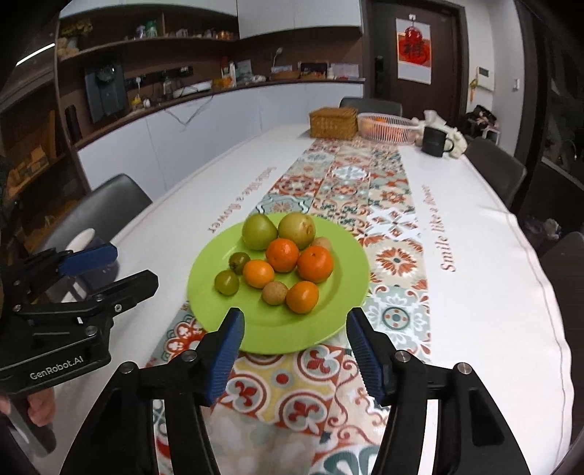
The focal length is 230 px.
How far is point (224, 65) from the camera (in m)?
1.520
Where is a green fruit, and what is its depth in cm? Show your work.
Pixel: (258, 231)
Endpoints: (245, 244), (270, 219)
Size in pixels = √((270 − 245)² + (244 − 219)²) = 35 px
Real size ≈ 4.5 cm
Distance = focal length × real size / size in pixels = 230 × 4.5 / 35 = 29.6 cm
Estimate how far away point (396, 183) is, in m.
0.447
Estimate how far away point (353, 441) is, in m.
0.132
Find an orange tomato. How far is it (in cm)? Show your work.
Pixel: (283, 253)
Endpoints: (276, 271), (287, 239)
Size in pixels = √((287 − 276)² + (271 − 239)²) = 34 px
Real size ≈ 3.9 cm
Distance = focal length × real size / size in pixels = 230 × 3.9 / 34 = 26.4 cm
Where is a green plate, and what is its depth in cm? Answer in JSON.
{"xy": [274, 330], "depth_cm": 20.7}
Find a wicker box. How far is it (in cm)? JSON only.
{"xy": [329, 122], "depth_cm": 68.0}
